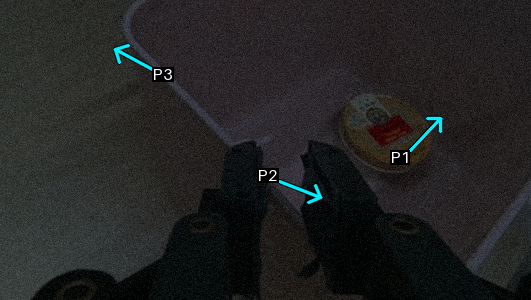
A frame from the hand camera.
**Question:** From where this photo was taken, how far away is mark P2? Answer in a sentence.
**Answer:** In camera coordinates, mark P2 has a depth of 8.7cm.

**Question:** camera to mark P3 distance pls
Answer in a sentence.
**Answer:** The camera depth at mark P3 is 30.5cm.

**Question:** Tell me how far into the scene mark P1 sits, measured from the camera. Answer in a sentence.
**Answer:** Mark P1 appears at a camera distance of 28.6cm.

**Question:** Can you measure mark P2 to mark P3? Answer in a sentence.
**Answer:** The segment joining mark P2 and mark P3 has a length of 28.1cm.

